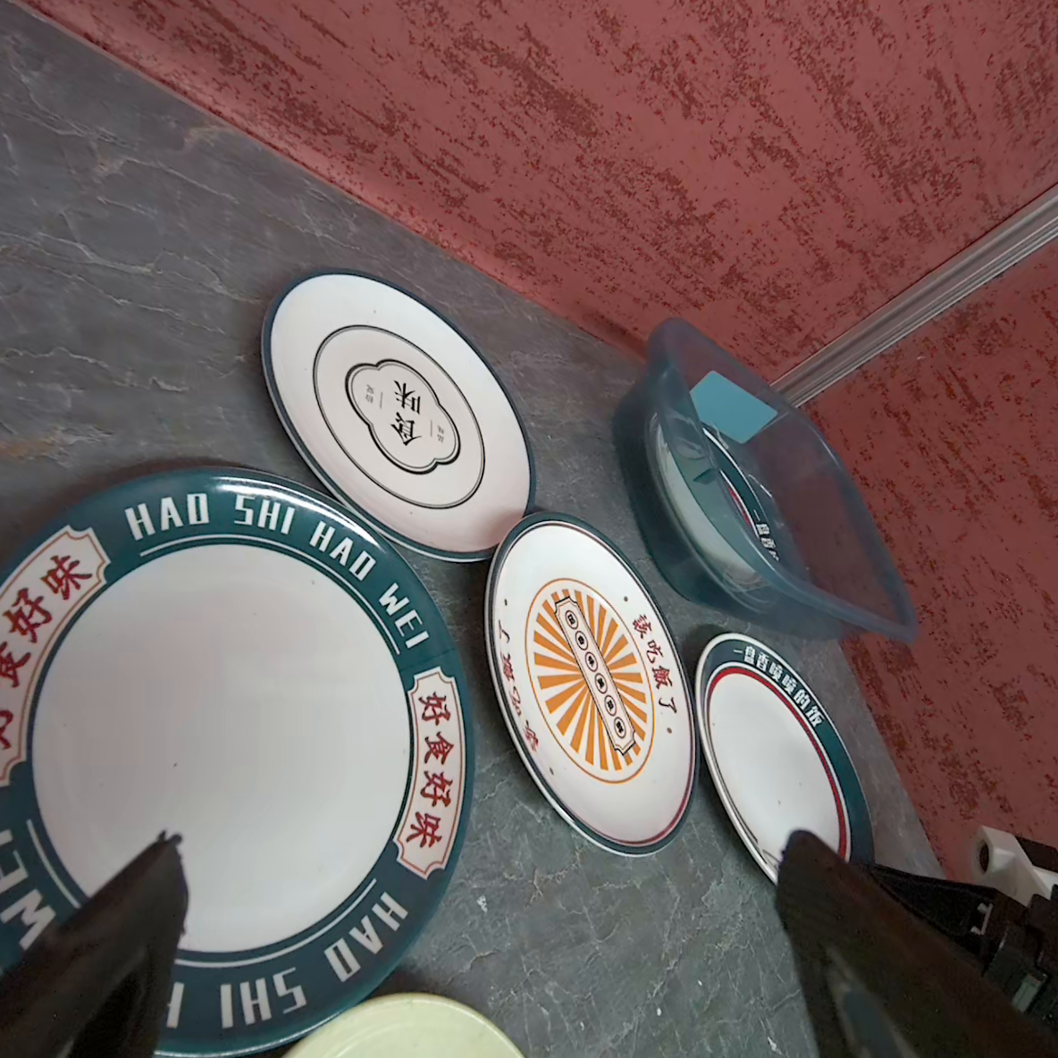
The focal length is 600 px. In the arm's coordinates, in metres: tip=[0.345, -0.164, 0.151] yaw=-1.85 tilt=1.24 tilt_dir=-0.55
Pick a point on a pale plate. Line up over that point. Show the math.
Pale plate: pixel (587, 665)
Going straight down, the gripper lands at: (180, 957)
Offset right in the image ≈ 0.190 m
Offset up in the image ≈ 0.145 m
Image right, in the arm's axes = (cos(yaw), sin(yaw)) = (cos(-1.85), sin(-1.85)) = (-0.276, -0.961)
Image up, in the arm's axes = (-sin(yaw), cos(yaw)) = (0.961, -0.276)
Move = offset right × image right + offset up × image up = 0.190 × (-0.276, -0.961) + 0.145 × (0.961, -0.276) = (0.087, -0.223) m
Target = tip + move = (0.345, -0.164) + (0.087, -0.223) = (0.432, -0.387) m
Length of the move = √(0.087² + (-0.223)²) = 0.239 m
Lined up to begin with (within 0.02 m)? 0.239 ≥ 0.02, so no
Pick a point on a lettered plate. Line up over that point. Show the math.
Lettered plate: pixel (199, 679)
Going straight down, the gripper lands at: (180, 957)
Offset right in the image ≈ -0.018 m (measured parallel to the ground, though from here the point appears right of the landing spot)
Offset up in the image ≈ 0.076 m
Image right, in the arm's axes = (cos(yaw), sin(yaw)) = (cos(-1.85), sin(-1.85)) = (-0.276, -0.961)
Image up, in the arm's axes = (-sin(yaw), cos(yaw)) = (0.961, -0.276)
Move = offset right × image right + offset up × image up = -0.018 × (-0.276, -0.961) + 0.076 × (0.961, -0.276) = (0.078, -0.004) m
Target = tip + move = (0.345, -0.164) + (0.078, -0.004) = (0.423, -0.168) m
Length of the move = √(0.078² + (-0.004)²) = 0.078 m
Lined up to begin with (within 0.02 m)? 0.078 ≥ 0.02, so no
